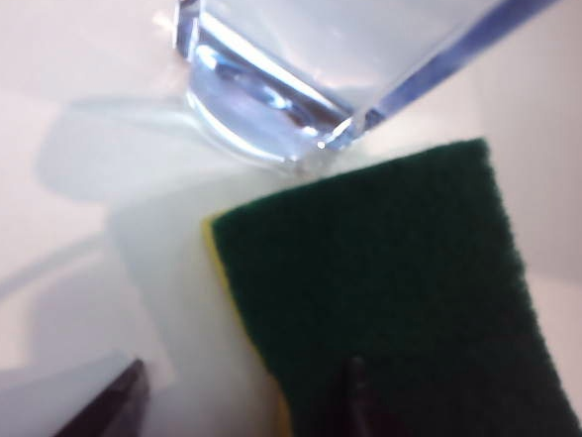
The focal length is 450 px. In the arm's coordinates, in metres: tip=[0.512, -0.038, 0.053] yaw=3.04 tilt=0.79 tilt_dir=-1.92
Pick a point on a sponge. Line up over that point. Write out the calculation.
Sponge: pixel (387, 264)
Going straight down, the gripper lands at: (235, 374)
Error right in the picture: about 0.030 m
Error up in the picture: about 0.025 m
Picture right, in the arm's axes = (cos(yaw), sin(yaw)) = (cos(3.04), sin(3.04)) = (-0.995, 0.101)
Picture up, in the arm's axes = (-sin(yaw), cos(yaw)) = (-0.101, -0.995)
Move = error right * picture right + error up * picture up = 0.030 * (-0.995, 0.101) + 0.025 * (-0.101, -0.995) = (-0.032, -0.022) m
Goal = tip + move = (0.512, -0.038) + (-0.032, -0.022) = (0.480, -0.060) m
Length of the move = sqrt((-0.032)^2 + (-0.022)^2) = 0.039 m
Lined up to begin with (within 0.02 m)? 0.039 >= 0.02, so no
